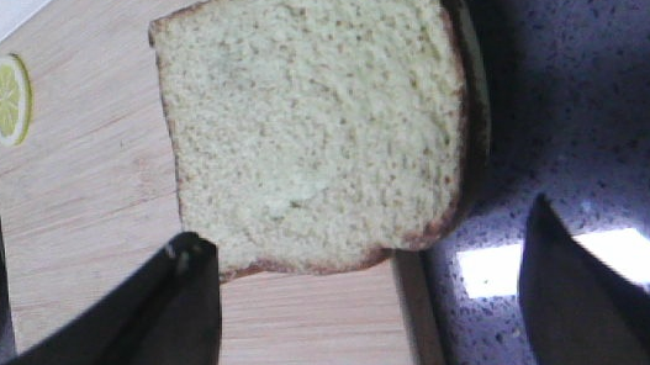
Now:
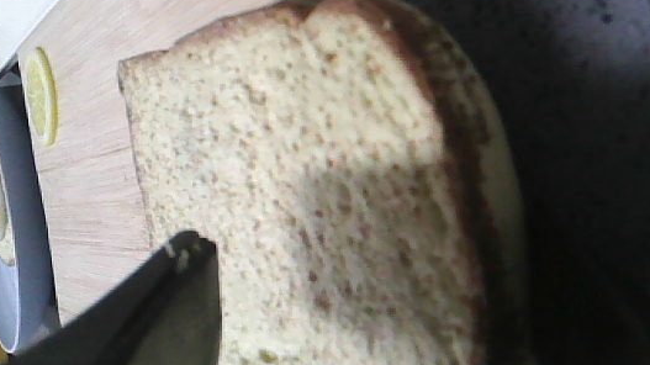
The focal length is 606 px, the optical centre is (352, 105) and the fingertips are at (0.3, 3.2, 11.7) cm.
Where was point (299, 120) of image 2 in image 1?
[334, 17]
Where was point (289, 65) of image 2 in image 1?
out of view
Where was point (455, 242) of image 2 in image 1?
[447, 60]
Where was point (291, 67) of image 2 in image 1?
out of view
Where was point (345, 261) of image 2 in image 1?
[370, 100]
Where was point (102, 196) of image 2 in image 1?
[88, 171]
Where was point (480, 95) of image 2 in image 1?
out of view
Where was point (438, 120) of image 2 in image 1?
out of view
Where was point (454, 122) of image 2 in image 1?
out of view
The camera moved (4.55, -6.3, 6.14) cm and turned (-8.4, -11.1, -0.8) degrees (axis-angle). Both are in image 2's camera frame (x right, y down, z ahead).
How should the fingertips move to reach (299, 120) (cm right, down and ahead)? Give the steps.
Same point in image 1: (334, 17)
Lens distortion: small
Corrected for the turn = (334, 17) rotated by (8.4, 11.1, 0.8) degrees = (456, -78)
Parallax in y = -78 - 120 = -198 px
Pixels from centre = -78 - 105 = -183 px
Depth = (focal length · move down - pixels from centre · move ahead) / parallax = (606 · (-6.3) - (-183) · 6.14) / (-198) = (-3817.8 - (-1123.62)) / (-198) = -2694.18 / (-198) = 13.6 cm
Right of the camera = (x - centre x) · depth / focal length = (299 - 352) · 13.6 / 606 = -1.2 cm
Down from the camera = (y - centre y) · depth / focal length = (120 - 105) · 13.6 / 606 = 0.3 cm
From the fingertips = (right, down, depth) - fingertips = (-1.2, 0.3, 13.6) - (0.3, 3.2, 11.7) = (-1.5, -2.9, 1.9) cm
Between the fingers? no
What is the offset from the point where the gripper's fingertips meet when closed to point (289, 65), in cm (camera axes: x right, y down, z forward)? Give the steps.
Same point in image 1: out of view, so can't triangulate
Estimated depth ≈ 13.6 cm
Right of the camera = (x - centre x) · depth / focal length = (289 - 352) · 13.6 / 606 = -1.4 cm
Down from the camera = (y - centre y) · depth / focal length = (65 - 105) · 13.6 / 606 = -0.9 cm
From the fingertips = (right, down, depth) - fingertips = (-1.4, -0.9, 13.6) - (0.3, 3.2, 11.7) = (-1.7, -4.1, 1.9) cm
Between the fingers? no
